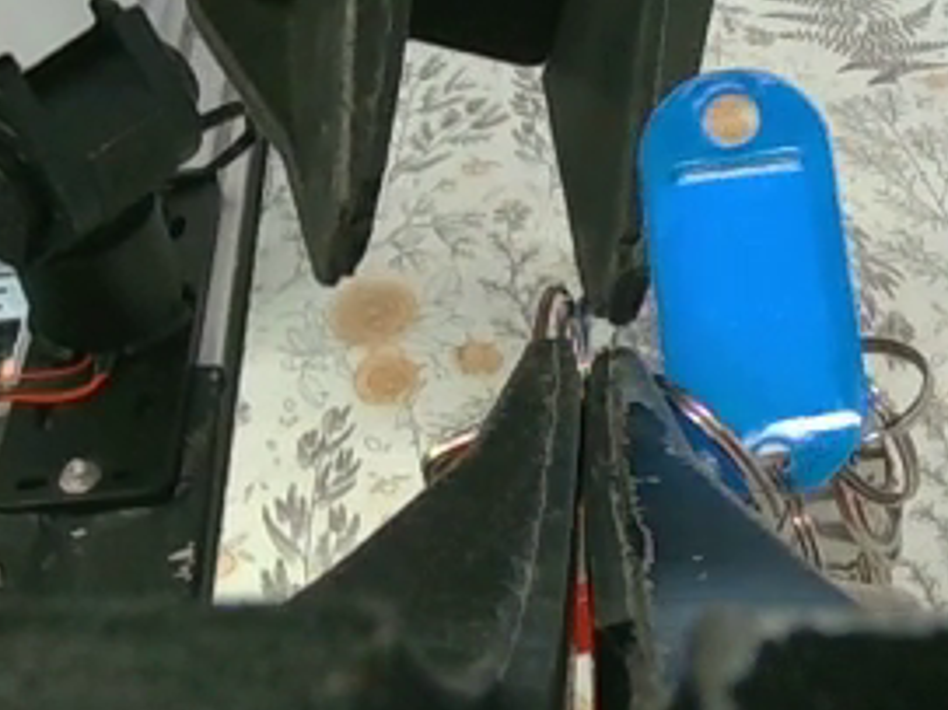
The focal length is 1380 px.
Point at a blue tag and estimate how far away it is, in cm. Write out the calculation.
Pixel: (739, 176)
Endpoints: (720, 76), (778, 453)
Size in the image = sqrt((778 - 720)^2 + (453 - 76)^2) = 381 px
True size: about 4.1 cm
Depth = focal length * true size / size in the image = 1380 * 4.1 / 381 = 14.9 cm
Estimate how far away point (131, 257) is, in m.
0.546
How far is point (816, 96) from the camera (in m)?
0.712
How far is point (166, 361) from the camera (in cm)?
56.5
